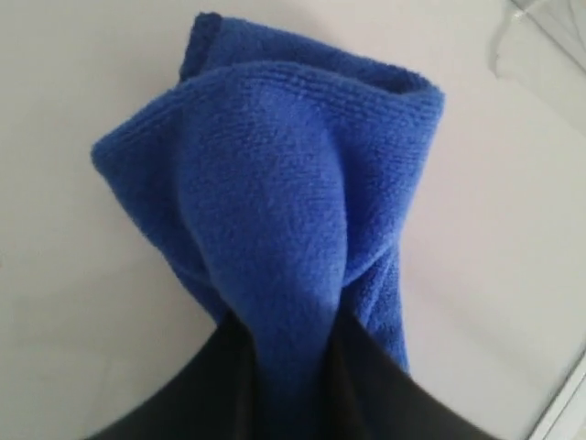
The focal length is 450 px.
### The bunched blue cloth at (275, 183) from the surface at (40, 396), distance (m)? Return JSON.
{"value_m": 0.09}

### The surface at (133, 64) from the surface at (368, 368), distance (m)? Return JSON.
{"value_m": 0.10}

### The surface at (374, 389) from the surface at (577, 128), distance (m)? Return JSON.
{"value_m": 0.12}

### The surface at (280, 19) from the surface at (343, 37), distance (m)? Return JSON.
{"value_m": 0.02}

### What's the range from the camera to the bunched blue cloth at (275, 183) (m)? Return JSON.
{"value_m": 0.09}

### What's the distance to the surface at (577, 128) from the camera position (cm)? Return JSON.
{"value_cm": 15}

